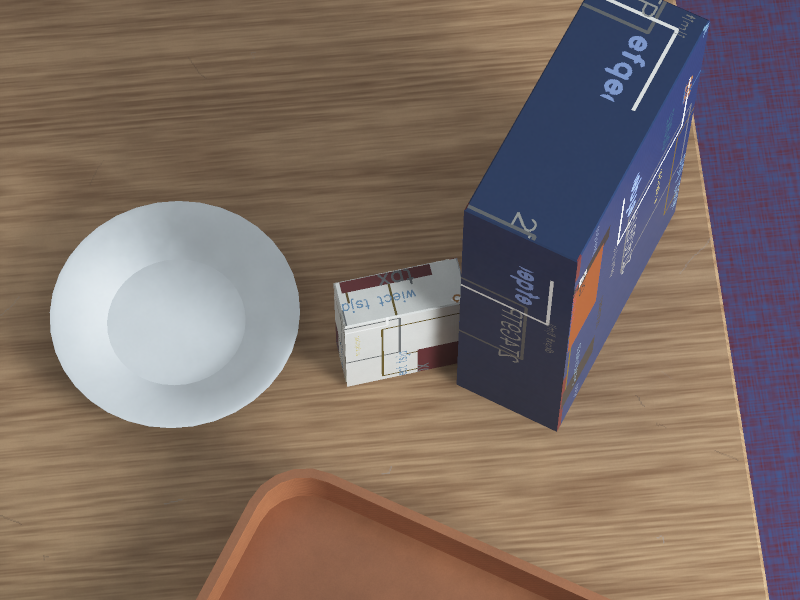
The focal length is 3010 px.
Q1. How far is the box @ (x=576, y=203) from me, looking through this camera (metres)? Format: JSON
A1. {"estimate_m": 1.50}

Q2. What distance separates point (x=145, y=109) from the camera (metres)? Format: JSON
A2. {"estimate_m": 1.78}

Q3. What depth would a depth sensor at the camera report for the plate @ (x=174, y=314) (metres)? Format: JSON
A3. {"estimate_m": 1.72}

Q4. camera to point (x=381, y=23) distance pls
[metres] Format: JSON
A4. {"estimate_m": 1.80}

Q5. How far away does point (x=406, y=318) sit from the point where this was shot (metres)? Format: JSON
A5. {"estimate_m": 1.64}

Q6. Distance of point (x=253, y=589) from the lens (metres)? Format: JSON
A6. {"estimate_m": 1.65}

